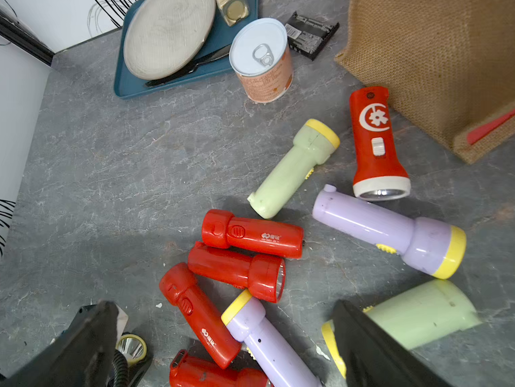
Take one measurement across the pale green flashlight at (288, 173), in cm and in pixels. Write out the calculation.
Physical size ≈ 11.9 cm
Edges: (256, 211), (328, 127)
Size in pixels = √((328 − 256)² + (211 − 127)²) = 111 px
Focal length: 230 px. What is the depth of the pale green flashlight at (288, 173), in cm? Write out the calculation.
Distance from the camera = focal length × physical size / size in pixels = 230 × 11.9 / 111 = 24.7 cm
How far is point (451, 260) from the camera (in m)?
0.184
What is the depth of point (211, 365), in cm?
26.5
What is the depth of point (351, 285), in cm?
24.5
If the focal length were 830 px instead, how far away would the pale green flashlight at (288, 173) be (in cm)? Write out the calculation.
Distance from the camera = focal length × physical size / size in pixels = 830 × 11.9 / 111 = 89.0 cm
